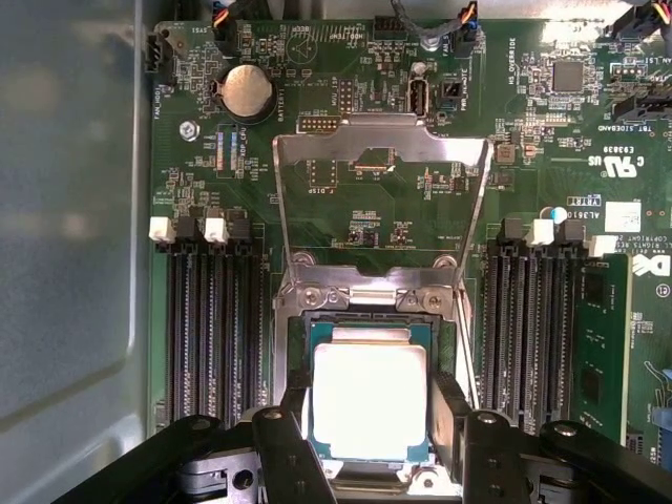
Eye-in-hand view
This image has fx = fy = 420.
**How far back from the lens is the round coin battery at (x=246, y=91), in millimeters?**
The round coin battery at (x=246, y=91) appears at a camera distance of 158 mm.

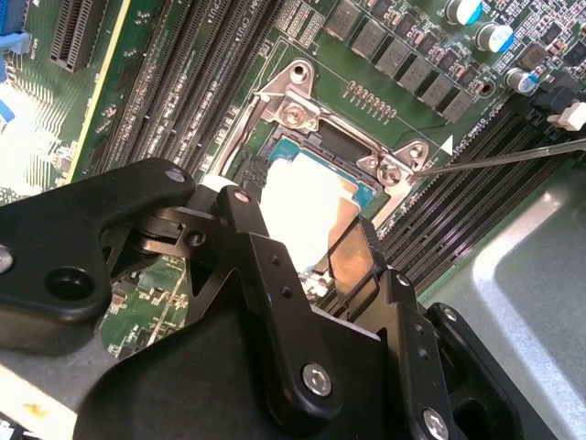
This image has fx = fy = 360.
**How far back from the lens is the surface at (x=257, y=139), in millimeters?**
The surface at (x=257, y=139) appears at a camera distance of 139 mm.

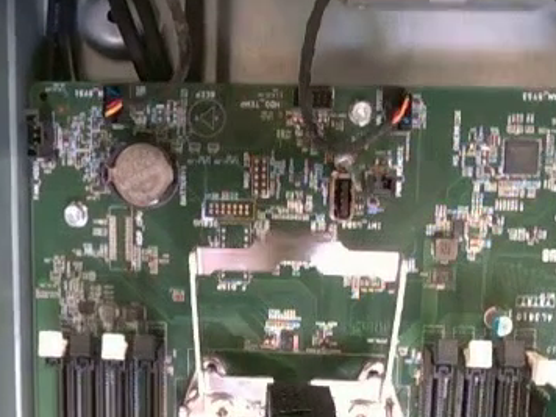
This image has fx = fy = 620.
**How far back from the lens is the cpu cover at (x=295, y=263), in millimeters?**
The cpu cover at (x=295, y=263) appears at a camera distance of 206 mm.

